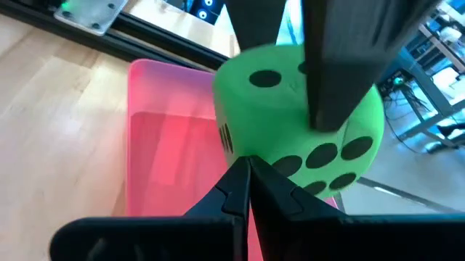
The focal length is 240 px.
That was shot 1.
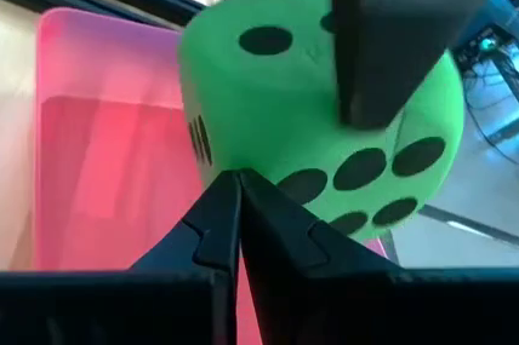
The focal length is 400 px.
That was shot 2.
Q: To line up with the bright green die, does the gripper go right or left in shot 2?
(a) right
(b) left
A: a
